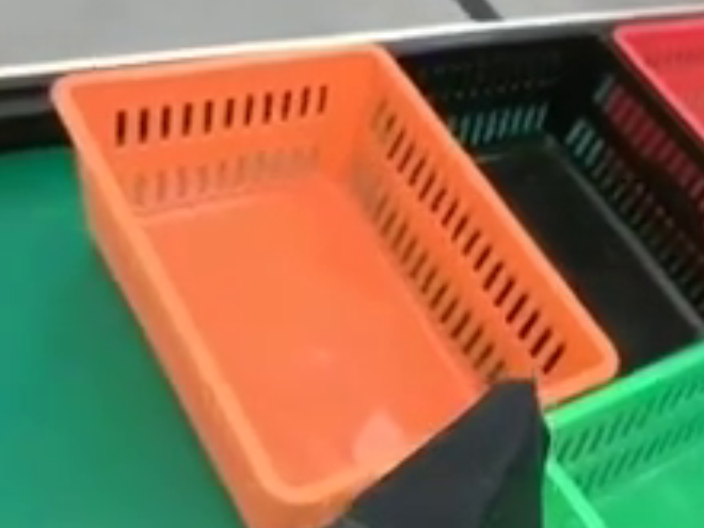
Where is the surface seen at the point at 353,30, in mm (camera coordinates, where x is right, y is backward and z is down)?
(9, -1745, -386)

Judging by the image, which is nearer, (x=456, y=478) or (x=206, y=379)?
(x=456, y=478)

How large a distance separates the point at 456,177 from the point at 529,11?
1.638m

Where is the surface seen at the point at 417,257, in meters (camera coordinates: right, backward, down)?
(0.024, -0.364, -0.002)

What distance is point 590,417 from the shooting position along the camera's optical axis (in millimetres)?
291

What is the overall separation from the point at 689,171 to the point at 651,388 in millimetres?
124

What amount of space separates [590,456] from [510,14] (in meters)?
1.651

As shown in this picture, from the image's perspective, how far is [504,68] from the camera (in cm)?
41.3

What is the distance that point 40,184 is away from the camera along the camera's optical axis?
0.373 meters

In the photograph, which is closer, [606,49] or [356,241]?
[356,241]

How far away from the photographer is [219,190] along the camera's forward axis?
0.374 m

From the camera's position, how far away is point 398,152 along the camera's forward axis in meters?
0.364

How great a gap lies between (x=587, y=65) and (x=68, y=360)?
0.231 meters

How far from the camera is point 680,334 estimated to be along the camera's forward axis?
38.9 centimetres

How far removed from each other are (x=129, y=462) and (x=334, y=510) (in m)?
0.072

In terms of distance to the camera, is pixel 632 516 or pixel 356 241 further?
pixel 356 241

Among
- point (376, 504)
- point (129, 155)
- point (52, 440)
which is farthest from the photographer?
point (129, 155)

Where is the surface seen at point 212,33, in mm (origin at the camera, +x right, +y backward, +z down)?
(-204, -1663, -355)

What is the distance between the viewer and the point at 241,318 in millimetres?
348

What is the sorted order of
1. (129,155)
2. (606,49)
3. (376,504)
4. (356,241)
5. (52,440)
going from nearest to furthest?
(376,504)
(52,440)
(129,155)
(356,241)
(606,49)

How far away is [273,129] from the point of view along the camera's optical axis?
369 mm

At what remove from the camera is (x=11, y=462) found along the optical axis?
1.008ft
